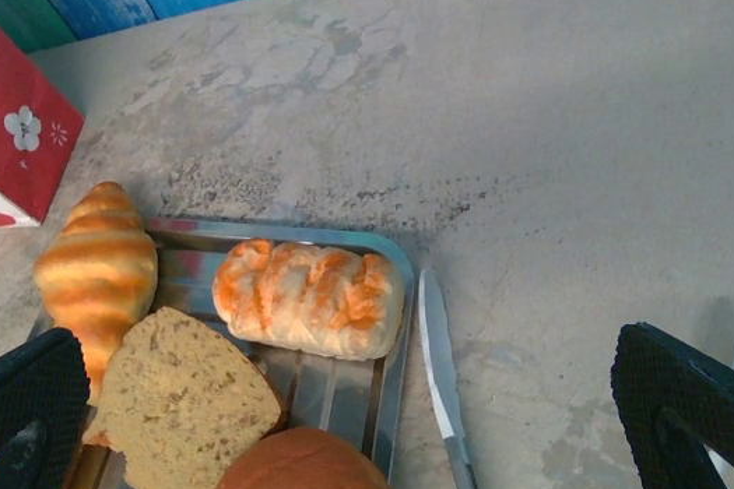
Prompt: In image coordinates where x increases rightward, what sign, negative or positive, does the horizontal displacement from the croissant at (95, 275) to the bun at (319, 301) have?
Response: positive

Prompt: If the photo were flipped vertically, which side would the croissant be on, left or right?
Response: left

